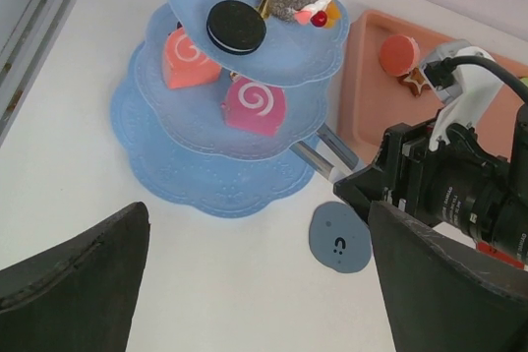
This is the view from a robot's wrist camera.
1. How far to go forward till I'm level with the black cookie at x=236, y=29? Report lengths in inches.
Something like 8 in.
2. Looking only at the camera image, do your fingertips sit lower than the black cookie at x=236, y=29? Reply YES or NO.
YES.
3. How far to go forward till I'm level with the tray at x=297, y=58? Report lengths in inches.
Something like 8 in.
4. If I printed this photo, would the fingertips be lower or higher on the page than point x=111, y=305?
The fingertips are higher in the photo.
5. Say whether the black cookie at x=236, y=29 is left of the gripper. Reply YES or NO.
YES
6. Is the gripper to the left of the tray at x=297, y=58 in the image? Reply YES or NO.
YES
